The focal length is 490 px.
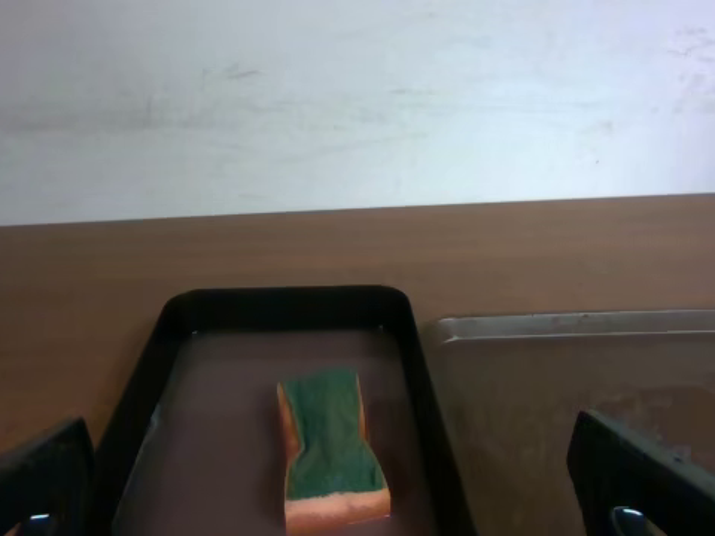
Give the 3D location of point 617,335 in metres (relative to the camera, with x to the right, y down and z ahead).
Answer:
(0.212, 0.056, 0.404)

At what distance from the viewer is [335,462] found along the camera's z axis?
0.26 m

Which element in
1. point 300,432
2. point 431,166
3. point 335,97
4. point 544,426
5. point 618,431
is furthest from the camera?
point 431,166

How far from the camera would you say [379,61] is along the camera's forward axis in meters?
0.56

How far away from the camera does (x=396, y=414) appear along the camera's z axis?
0.32 metres

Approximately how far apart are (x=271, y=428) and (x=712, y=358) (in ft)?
1.11

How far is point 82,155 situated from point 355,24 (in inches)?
13.88

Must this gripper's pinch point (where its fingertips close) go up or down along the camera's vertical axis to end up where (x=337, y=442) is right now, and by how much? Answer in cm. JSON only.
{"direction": "down", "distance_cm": 6.4}

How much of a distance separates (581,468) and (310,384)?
0.757 ft

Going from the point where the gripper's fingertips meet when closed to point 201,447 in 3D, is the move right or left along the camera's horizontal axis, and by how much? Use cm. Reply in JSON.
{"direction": "left", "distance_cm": 9.1}

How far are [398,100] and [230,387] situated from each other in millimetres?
397

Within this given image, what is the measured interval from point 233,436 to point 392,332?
0.502ft

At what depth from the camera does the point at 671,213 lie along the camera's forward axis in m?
0.63

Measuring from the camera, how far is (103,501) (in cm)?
24.3

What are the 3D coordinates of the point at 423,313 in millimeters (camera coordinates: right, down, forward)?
(58, 40, 432)

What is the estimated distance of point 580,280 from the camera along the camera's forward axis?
48.5 centimetres

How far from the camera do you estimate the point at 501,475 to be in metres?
0.28

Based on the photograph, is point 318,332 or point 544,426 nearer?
point 544,426

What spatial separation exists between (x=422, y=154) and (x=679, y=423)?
403 millimetres

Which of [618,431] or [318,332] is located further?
[318,332]

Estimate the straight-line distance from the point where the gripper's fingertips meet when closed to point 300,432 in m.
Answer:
0.20

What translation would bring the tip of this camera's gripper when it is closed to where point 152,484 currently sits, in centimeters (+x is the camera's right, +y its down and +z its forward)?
(-11.3, 9.1, 17.6)

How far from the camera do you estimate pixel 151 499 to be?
26.3 cm

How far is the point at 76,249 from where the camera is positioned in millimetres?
530

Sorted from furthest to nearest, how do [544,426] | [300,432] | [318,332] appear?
[318,332] > [544,426] > [300,432]

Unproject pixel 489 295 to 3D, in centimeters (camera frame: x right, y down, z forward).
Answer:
(12.2, 2.6, 45.8)

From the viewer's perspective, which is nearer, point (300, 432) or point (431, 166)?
point (300, 432)
